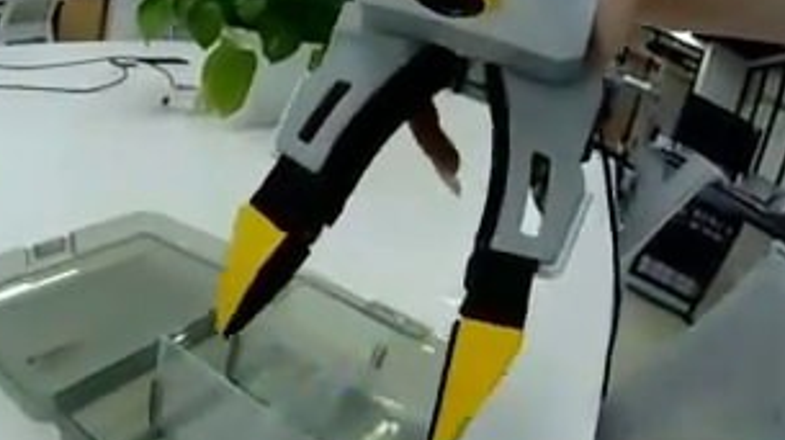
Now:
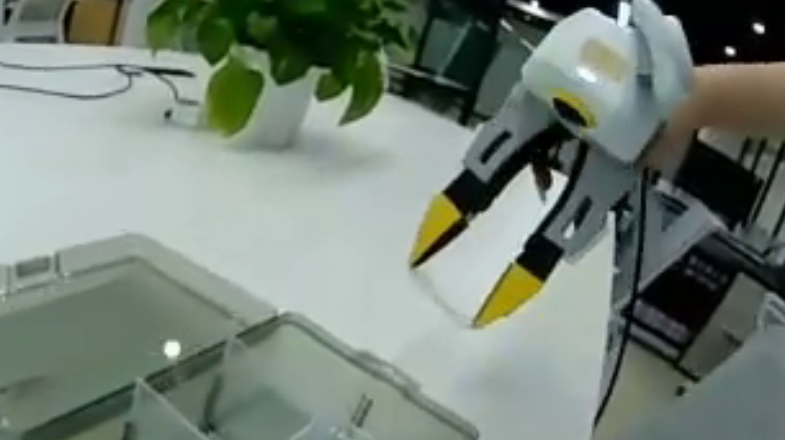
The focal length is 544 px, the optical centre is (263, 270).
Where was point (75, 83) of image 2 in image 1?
[71, 78]
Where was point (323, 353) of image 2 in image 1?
[335, 306]
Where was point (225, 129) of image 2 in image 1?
[222, 110]
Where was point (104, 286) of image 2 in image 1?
[120, 260]
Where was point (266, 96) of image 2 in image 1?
[260, 75]
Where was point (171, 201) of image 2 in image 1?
[176, 181]
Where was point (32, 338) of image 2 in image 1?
[56, 310]
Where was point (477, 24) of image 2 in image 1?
out of view
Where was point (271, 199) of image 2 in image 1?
hidden
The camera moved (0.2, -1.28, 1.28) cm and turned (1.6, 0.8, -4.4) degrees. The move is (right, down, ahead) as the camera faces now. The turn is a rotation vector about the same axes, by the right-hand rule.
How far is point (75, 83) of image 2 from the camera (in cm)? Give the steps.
Same point in image 1: (71, 78)
Lens distortion: too large to triangulate
Depth ≈ 79.5 cm
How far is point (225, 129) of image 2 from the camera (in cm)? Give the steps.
Same point in image 1: (222, 110)
Lens distortion: small
With the camera's turn undone = (222, 110) rotated by (-1.6, -0.8, 4.4) degrees = (226, 123)
Shift in y = 123 − 129 = -6 px, too small to triangulate
Depth ≈ 66.1 cm
